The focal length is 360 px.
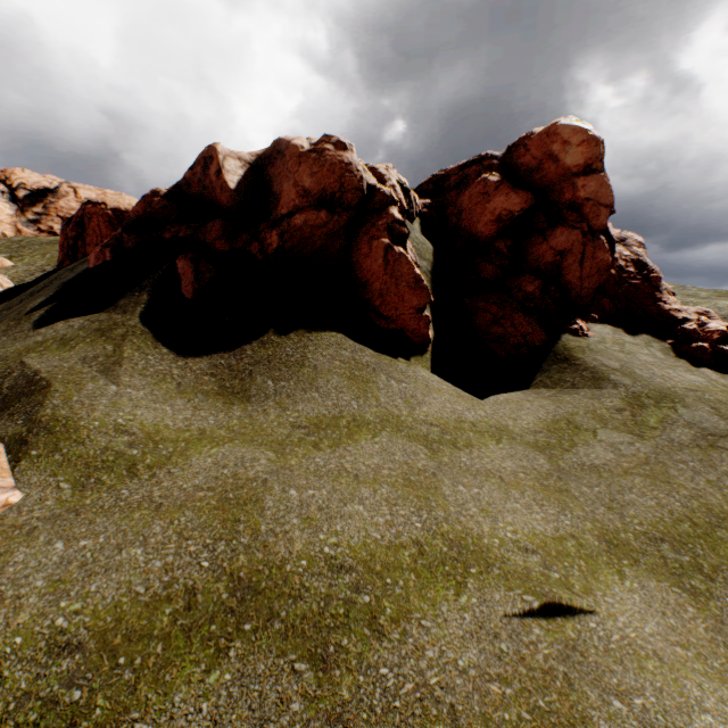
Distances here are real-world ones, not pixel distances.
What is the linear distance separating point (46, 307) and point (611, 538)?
47.6 feet

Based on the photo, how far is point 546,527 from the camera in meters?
6.40

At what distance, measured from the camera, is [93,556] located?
182 inches

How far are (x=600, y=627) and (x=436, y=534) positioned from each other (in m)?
2.39

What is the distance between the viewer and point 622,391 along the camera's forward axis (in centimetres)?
1090

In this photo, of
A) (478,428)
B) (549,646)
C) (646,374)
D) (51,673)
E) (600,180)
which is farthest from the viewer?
(600,180)

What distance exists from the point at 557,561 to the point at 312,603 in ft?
13.0

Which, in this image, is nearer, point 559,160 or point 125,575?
point 125,575

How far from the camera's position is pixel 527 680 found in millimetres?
4031

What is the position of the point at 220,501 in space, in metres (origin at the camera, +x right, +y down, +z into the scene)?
(-2.13, 2.03, 5.40)

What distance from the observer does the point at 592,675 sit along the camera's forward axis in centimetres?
429

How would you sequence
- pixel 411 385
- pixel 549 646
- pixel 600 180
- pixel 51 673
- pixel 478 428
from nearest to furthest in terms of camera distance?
pixel 51 673 → pixel 549 646 → pixel 478 428 → pixel 411 385 → pixel 600 180

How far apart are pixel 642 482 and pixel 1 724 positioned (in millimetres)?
10608

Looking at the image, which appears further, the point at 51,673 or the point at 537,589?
the point at 537,589

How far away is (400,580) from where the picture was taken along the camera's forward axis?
15.6 feet

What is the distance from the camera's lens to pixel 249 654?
3.95 meters

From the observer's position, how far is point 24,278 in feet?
74.8

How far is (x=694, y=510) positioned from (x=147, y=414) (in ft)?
36.7

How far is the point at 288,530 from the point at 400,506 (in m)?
1.82

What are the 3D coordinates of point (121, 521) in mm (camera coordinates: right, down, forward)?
(-3367, 2184, 5047)

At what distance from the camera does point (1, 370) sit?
7.45 meters

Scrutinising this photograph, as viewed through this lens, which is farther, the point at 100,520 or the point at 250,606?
the point at 100,520

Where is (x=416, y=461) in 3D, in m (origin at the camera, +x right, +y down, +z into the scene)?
(1.01, 1.86, 6.98)
